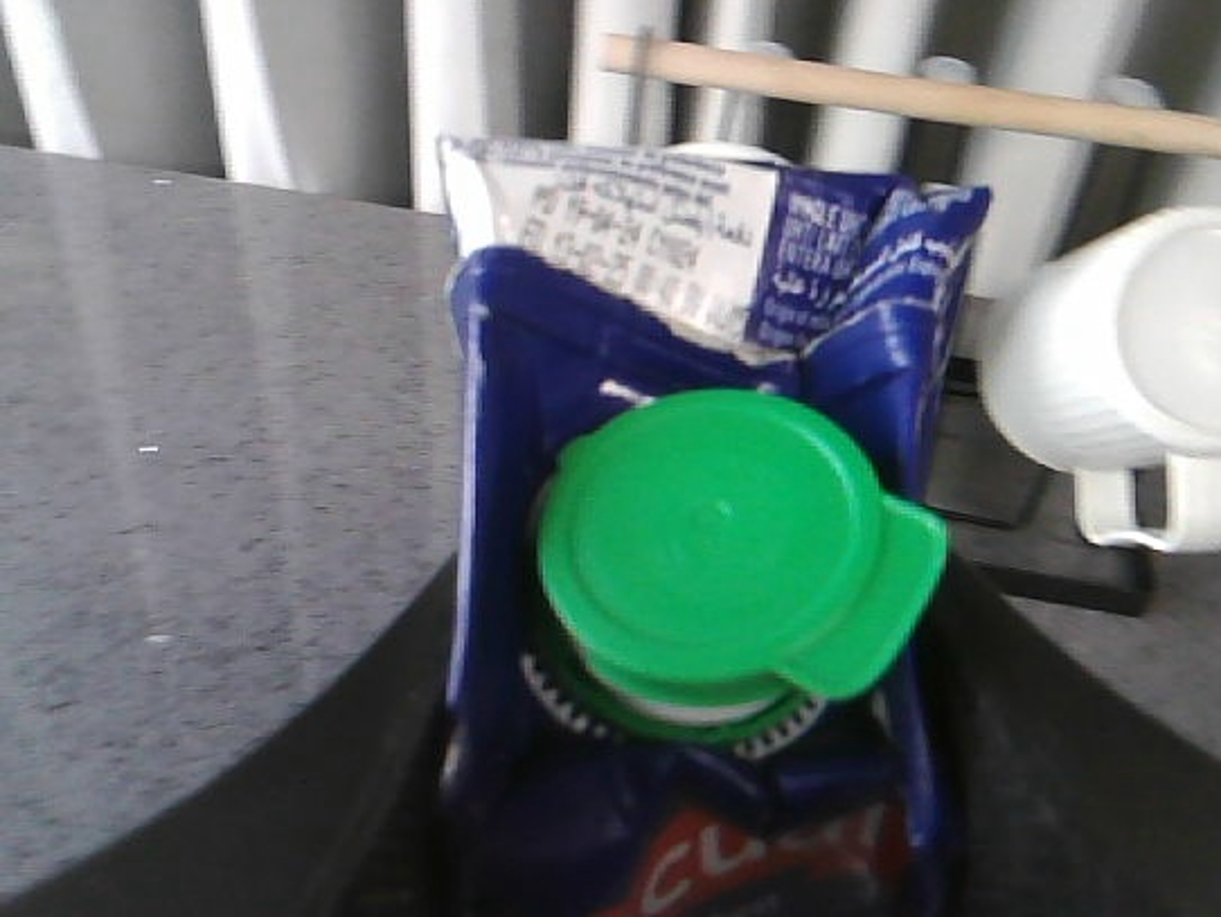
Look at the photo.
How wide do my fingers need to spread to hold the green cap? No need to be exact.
0.03 metres.
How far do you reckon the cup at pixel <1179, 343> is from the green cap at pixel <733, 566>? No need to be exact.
0.27 metres.
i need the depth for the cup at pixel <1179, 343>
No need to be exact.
0.32 metres.
